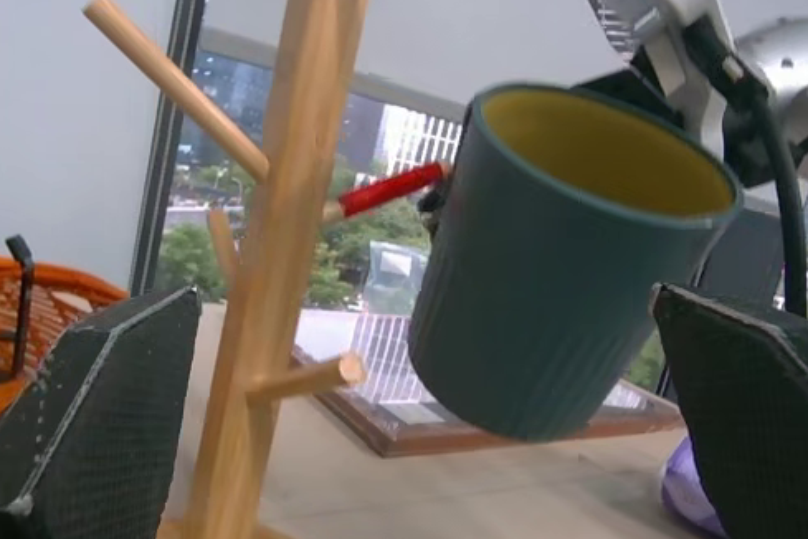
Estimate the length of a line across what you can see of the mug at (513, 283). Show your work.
Physical size ≈ 11.3 cm
Edges: (434, 395), (639, 109)
Size in the image = √((639 - 434)² + (395 - 109)²) = 352 px
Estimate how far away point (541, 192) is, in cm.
17.1
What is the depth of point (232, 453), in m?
0.23
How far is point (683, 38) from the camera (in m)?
0.21
